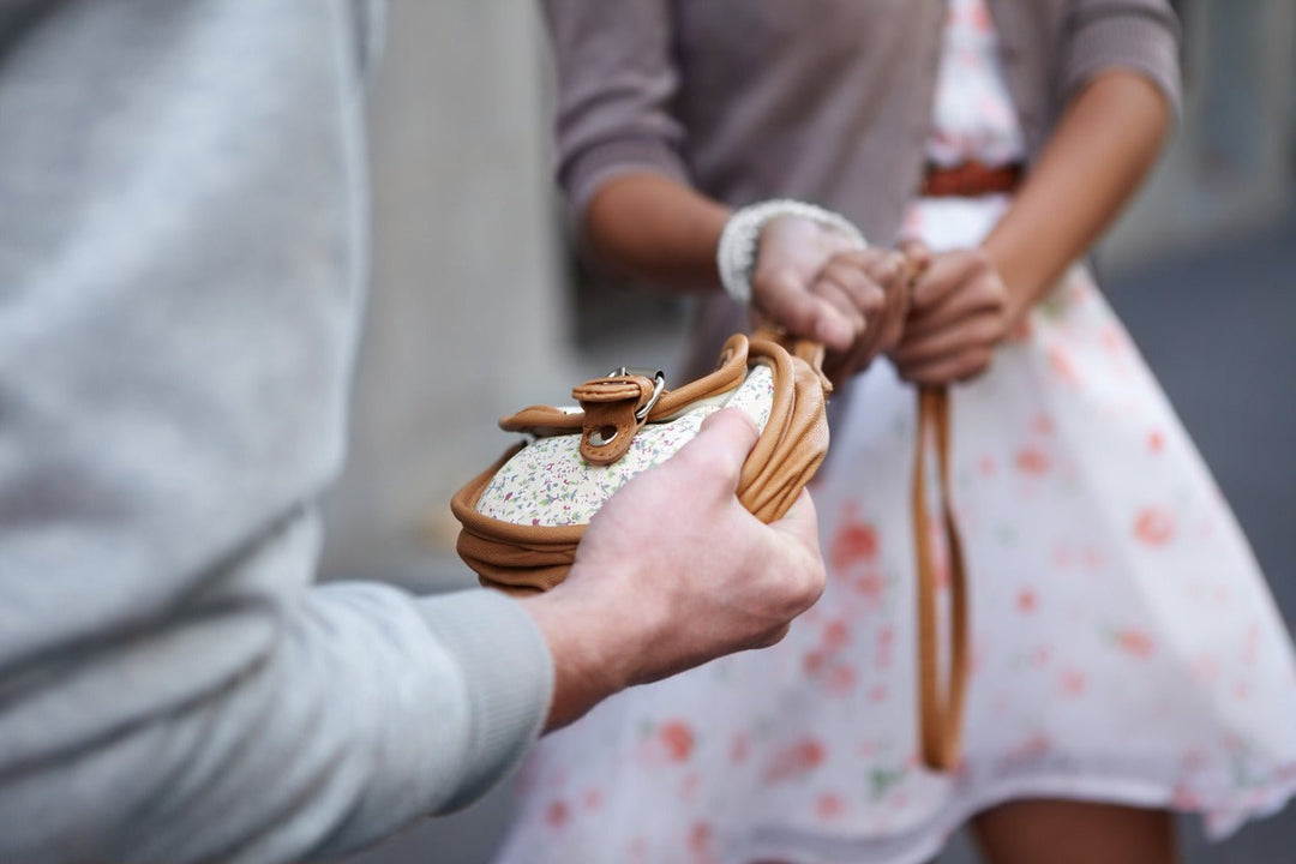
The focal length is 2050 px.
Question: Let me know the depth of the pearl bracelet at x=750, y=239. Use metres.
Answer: 1.123 metres.

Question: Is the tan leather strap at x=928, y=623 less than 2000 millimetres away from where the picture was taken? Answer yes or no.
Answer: Yes.

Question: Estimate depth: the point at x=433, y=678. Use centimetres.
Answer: 76.1 centimetres.

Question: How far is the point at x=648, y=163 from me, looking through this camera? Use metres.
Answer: 1.226 metres.

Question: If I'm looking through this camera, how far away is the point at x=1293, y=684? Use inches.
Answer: 49.2 inches.

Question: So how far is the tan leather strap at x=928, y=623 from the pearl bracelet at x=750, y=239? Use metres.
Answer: 0.244 metres.

